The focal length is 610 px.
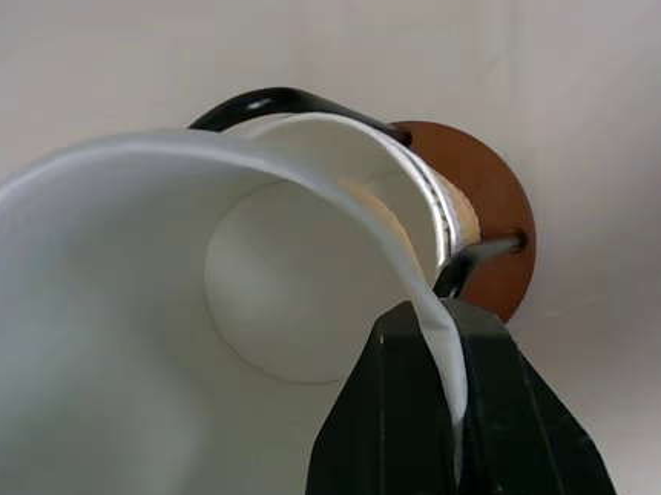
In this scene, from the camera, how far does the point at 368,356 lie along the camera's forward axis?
2.79 inches

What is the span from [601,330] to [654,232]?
0.046 meters

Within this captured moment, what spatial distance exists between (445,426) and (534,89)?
8.45 inches

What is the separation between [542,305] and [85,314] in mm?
207

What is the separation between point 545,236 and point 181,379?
0.583 ft

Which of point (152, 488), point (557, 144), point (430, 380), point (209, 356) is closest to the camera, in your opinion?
point (430, 380)

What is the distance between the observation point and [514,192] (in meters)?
0.241

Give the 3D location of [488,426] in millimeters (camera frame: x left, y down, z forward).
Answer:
(-16, 19, 61)

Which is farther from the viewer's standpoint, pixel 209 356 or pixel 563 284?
pixel 563 284

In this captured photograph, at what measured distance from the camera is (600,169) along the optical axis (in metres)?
0.242

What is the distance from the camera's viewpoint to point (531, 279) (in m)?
0.257

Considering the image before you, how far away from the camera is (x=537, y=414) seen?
0.063 metres

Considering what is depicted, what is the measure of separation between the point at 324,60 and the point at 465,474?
241 millimetres

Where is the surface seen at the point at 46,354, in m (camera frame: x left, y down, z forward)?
(0.040, 0.015, 0.086)

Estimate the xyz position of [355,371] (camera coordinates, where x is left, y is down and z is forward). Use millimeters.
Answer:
(-3, 15, 70)

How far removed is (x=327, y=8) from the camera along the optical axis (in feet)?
0.893

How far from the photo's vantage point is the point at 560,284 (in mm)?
253

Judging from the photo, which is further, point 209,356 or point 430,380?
point 209,356

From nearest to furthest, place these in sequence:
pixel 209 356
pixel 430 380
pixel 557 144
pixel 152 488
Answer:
1. pixel 430 380
2. pixel 152 488
3. pixel 209 356
4. pixel 557 144

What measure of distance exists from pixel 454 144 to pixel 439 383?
0.647ft

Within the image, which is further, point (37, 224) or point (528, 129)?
point (528, 129)

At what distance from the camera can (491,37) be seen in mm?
251

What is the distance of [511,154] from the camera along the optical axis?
9.99 inches
